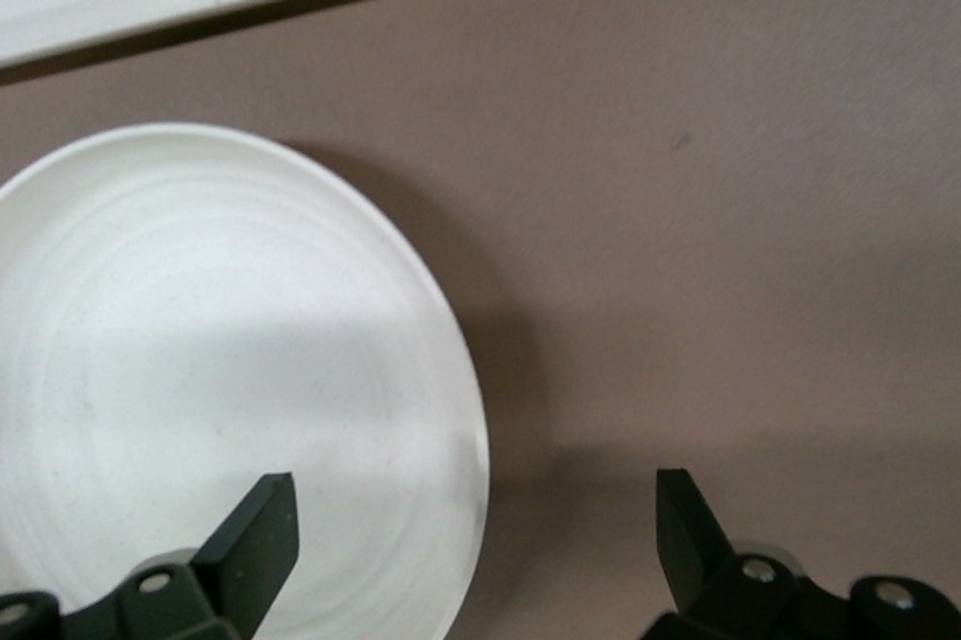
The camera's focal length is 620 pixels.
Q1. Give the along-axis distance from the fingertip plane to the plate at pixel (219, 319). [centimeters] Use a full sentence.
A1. To be level with the plate at pixel (219, 319), the gripper must still advance 5 cm.

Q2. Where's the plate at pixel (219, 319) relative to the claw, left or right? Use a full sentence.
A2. In the photo, the plate at pixel (219, 319) is found to the left of the gripper.

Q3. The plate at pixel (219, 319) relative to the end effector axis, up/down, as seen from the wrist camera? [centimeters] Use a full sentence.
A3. In the gripper's own frame, the plate at pixel (219, 319)'s up/down displacement from the approach line is 3 cm up.

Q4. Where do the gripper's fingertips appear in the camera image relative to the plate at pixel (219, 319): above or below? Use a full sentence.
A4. In the camera image, the gripper's fingertips are below the plate at pixel (219, 319).

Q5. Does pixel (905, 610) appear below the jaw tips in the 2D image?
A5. Yes.

